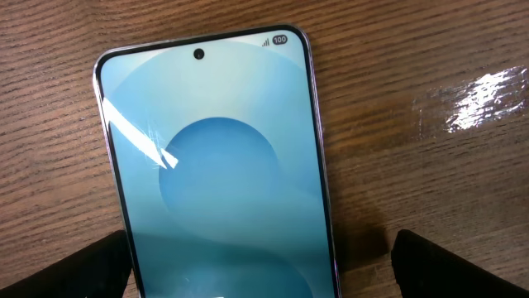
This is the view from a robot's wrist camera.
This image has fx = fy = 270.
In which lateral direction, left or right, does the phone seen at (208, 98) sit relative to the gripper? Left
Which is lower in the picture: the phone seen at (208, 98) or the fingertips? The fingertips
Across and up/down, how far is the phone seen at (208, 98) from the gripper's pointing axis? Left 18 mm / up 48 mm
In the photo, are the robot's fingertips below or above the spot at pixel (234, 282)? Above
